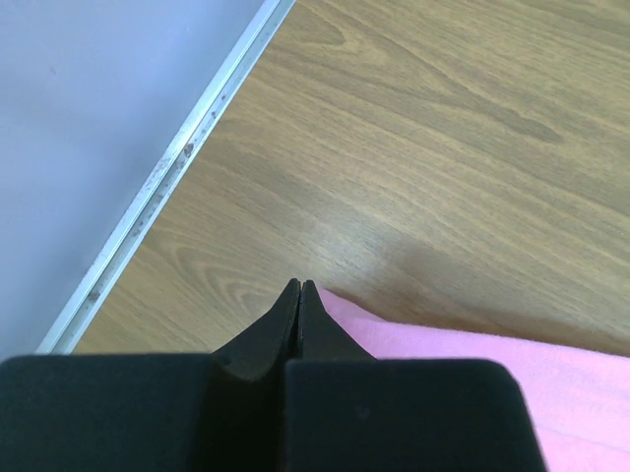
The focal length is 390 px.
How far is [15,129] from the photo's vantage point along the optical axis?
19.1 cm

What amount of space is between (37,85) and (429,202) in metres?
0.21

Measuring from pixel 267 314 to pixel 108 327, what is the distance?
0.592 ft

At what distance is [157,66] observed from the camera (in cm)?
24.1

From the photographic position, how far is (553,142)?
0.20 m

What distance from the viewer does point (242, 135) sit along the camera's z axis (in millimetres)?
237

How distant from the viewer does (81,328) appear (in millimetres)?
247

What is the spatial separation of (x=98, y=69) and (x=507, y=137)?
228 millimetres

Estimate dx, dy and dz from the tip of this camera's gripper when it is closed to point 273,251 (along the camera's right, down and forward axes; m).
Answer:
(-0.020, -0.013, 0.077)

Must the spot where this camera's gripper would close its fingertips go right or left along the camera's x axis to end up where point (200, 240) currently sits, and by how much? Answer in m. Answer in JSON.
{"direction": "left", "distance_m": 0.065}

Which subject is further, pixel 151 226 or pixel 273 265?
pixel 151 226

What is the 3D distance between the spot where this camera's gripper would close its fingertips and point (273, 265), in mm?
78

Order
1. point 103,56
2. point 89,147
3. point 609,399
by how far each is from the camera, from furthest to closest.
point 89,147 → point 103,56 → point 609,399

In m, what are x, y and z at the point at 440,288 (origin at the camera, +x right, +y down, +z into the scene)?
(0.066, 0.026, 0.207)

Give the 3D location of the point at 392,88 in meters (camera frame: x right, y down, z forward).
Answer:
(0.044, -0.089, 0.224)

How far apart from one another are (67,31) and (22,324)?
19.0cm

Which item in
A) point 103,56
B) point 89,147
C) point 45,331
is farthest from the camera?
point 45,331

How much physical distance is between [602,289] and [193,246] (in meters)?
0.23

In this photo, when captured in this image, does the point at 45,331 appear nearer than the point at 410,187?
No

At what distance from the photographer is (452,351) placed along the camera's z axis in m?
0.20

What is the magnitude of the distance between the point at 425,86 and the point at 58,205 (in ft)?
0.76

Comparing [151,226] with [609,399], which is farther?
[151,226]

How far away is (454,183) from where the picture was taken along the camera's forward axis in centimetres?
21.2

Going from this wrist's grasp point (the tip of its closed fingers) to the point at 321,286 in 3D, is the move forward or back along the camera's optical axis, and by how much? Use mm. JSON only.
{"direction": "forward", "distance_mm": 69}

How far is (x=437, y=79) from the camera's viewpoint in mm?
220

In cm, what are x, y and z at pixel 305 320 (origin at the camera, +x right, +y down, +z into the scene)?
(-0.3, 2.1, 10.1)

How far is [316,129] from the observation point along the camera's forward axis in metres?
0.23
